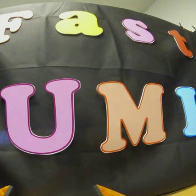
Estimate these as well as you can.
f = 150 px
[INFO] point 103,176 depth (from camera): 53 cm
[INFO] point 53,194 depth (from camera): 46 cm
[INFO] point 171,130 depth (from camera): 63 cm
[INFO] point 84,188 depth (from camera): 49 cm
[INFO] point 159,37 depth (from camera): 79 cm
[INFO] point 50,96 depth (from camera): 54 cm
